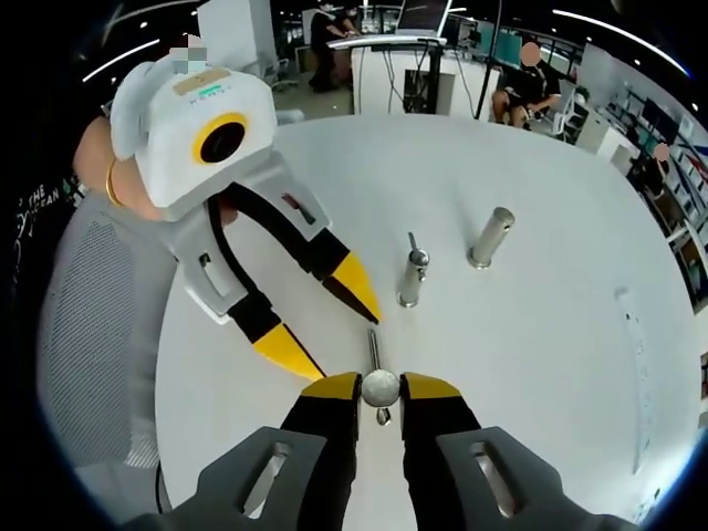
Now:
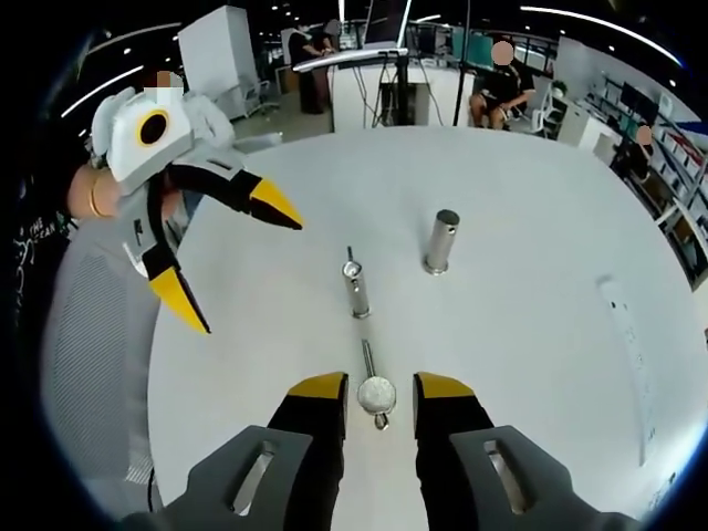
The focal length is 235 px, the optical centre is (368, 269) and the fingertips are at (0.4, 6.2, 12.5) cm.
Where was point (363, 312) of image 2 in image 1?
[411, 301]
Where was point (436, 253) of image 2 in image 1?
[483, 248]
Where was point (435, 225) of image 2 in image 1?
[489, 220]
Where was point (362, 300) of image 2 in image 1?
[416, 289]
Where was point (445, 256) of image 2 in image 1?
[491, 251]
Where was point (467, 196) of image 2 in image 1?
[499, 193]
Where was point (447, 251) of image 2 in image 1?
[494, 247]
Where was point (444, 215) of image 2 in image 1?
[499, 212]
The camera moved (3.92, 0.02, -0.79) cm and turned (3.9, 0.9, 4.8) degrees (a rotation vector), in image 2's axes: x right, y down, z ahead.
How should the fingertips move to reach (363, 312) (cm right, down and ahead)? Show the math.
Match in image 1: (411, 301)
Lens distortion: small
Corrected for the turn = (411, 301) rotated by (-3.9, -0.9, -4.8) degrees = (411, 314)
Disparity in x = 411 − 363 = 48 px
Pixels from centre = 411 − 368 = 43 px
Depth = (focal length × move right − pixels from centre × move ahead) ÷ disparity = (235 × 3.92 − 43 × (-0.79)) ÷ 48 = (921.2 − (-33.97)) ÷ 48 = 955.17 ÷ 48 = 19.9 cm
Right of the camera = (x − centre x) × depth ÷ focal length = (363 − 368) × 19.9 ÷ 235 = -0.4 cm
Down from the camera = (y − centre y) × depth ÷ focal length = (312 − 269) × 19.9 ÷ 235 = 3.6 cm
Offset = (right, down, depth) − fingertips = (-0.4, 3.6, 19.9) − (0.4, 6.2, 12.5) = (-0.8, -2.6, 7.4) cm
Between the fingers? no
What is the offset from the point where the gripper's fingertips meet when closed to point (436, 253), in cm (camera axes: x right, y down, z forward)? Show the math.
Match in image 1: (483, 248)
Lens distortion: too large to triangulate
Estimated depth ≈ 20.5 cm
Right of the camera ≈ 6.1 cm
Down from the camera ≈ -1.4 cm
Offset = (right, down, depth) − fingertips = (6.1, -1.4, 20.5) − (0.4, 6.2, 12.5) = (5.7, -7.6, 8.0) cm
Between the fingers? no
